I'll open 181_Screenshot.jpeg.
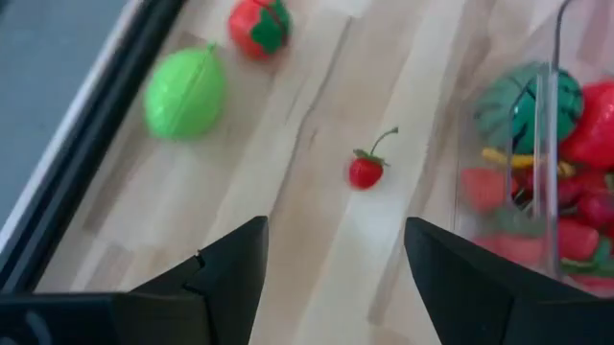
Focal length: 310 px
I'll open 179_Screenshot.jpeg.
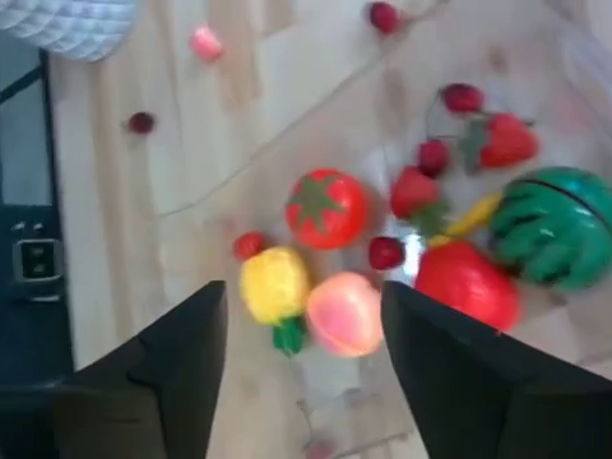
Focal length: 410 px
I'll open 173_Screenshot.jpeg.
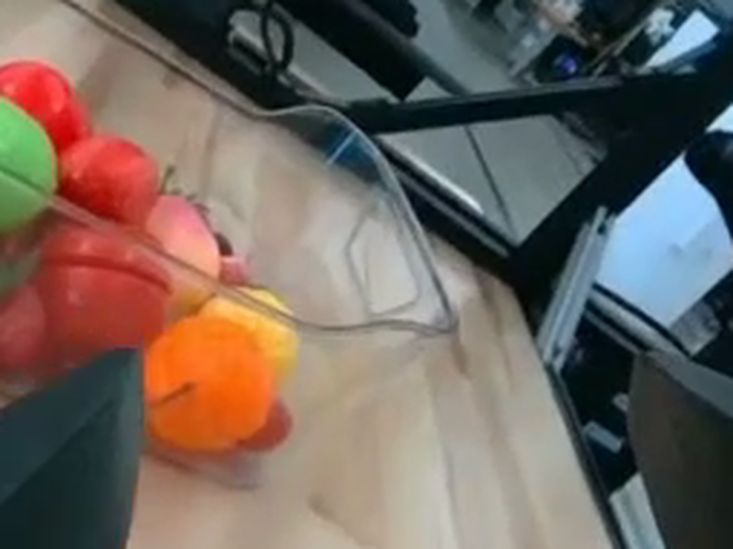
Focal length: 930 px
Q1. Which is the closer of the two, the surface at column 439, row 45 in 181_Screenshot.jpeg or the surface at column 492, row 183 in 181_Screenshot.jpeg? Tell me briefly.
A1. The surface at column 492, row 183 in 181_Screenshot.jpeg, it seems.

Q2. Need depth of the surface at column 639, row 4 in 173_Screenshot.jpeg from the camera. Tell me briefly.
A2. About 379.6 centimetres.

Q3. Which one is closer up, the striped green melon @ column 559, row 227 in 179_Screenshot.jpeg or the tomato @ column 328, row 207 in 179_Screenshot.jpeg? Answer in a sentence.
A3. The striped green melon is the nearer one.

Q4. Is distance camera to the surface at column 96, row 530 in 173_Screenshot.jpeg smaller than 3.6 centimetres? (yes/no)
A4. no

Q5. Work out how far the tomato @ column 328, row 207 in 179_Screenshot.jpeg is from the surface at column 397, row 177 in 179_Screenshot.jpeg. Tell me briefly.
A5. About 6.4 centimetres apart.

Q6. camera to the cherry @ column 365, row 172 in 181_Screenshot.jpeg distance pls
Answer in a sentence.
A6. Its depth is about 22.4 centimetres.

